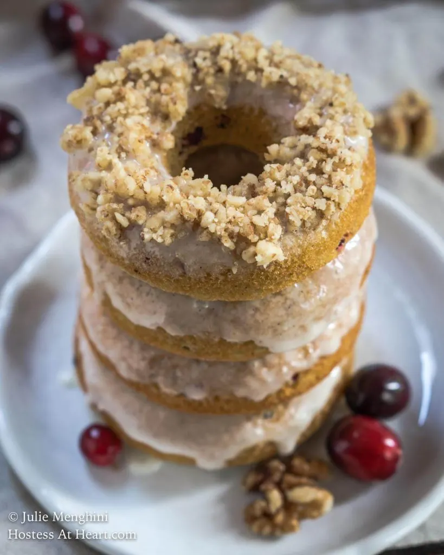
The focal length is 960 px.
To grasp the red cranberry at x=364, y=448, the gripper must open about 1.7 cm.
The width of the walnut piece at x=286, y=495 is 1.9 cm.
In the real world, the longest dimension of the walnut piece at x=286, y=495 is about 2.7 cm.
